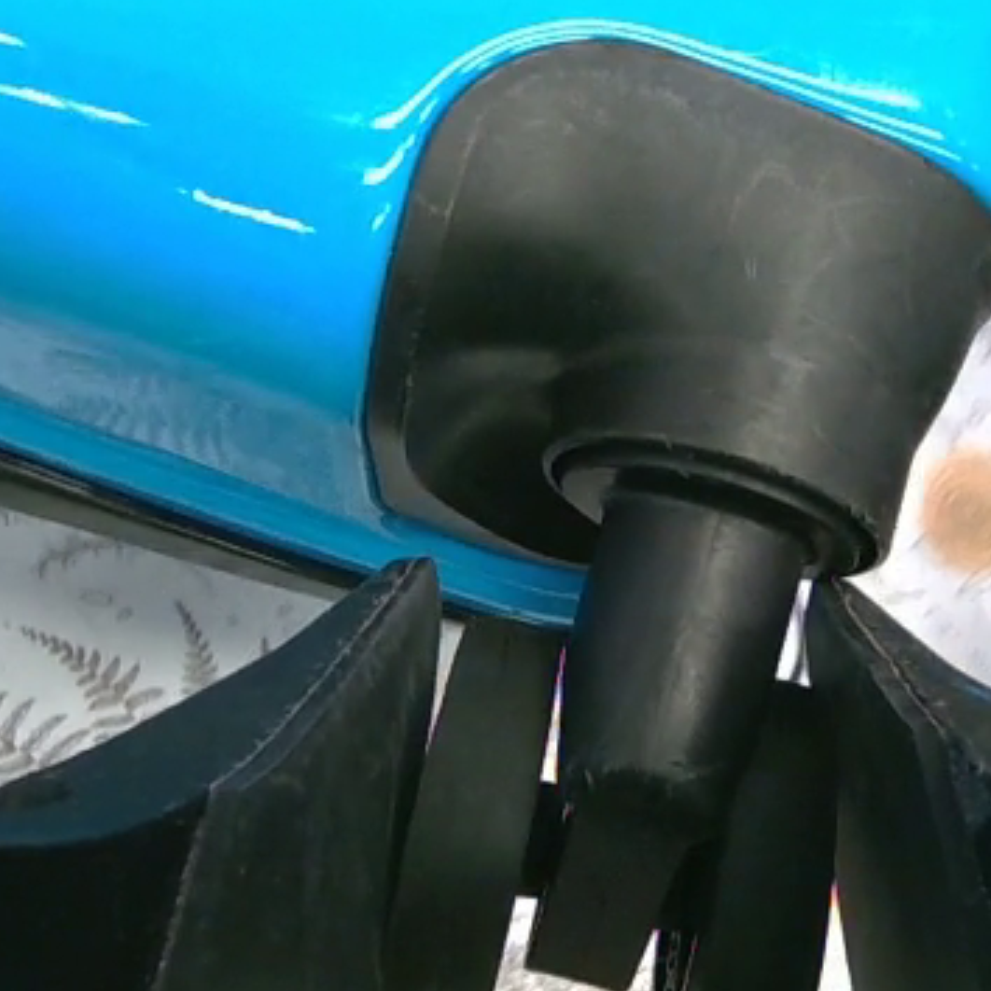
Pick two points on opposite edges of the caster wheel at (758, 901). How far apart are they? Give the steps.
Real span ≈ 1.5 cm
Endpoints: (692, 890), (828, 913)
Apparent span = √((828 - 692)² + (913 - 890)²) = 138 px
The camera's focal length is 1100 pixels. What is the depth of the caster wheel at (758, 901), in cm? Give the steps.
Distance = focal length × real span / apparent span = 1100 × 1.5 / 138 = 12.0 cm
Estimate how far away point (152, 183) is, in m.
0.12
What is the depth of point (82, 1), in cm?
11.7
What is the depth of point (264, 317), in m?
0.12
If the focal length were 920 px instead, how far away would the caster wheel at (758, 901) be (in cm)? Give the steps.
Distance = focal length × real span / apparent span = 920 × 1.5 / 138 = 10.0 cm
